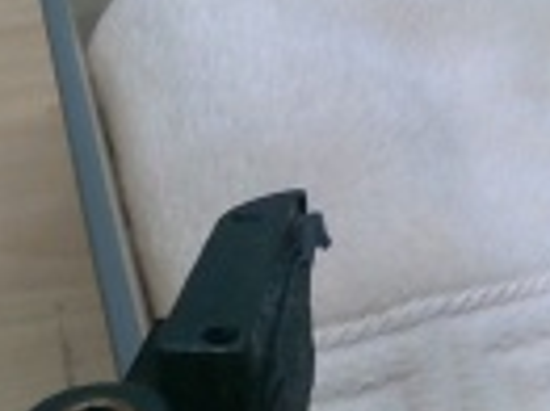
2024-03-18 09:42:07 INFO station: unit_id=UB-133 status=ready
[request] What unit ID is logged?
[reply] The logged unit ID is UB-133.
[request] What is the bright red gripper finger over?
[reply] The gripper finger is actually black or very dark, not bright red, and it is over a pale cloth.
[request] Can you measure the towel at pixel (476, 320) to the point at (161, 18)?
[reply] 0.105 meters
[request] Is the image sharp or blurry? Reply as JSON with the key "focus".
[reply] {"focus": "blurry"}
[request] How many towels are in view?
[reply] There is one towel in view.
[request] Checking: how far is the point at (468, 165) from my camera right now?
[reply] Maybe 0.214 meters.
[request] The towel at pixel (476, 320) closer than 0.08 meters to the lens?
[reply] No
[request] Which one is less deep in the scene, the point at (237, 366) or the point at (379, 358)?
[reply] The point at (237, 366) is nearer the lens.
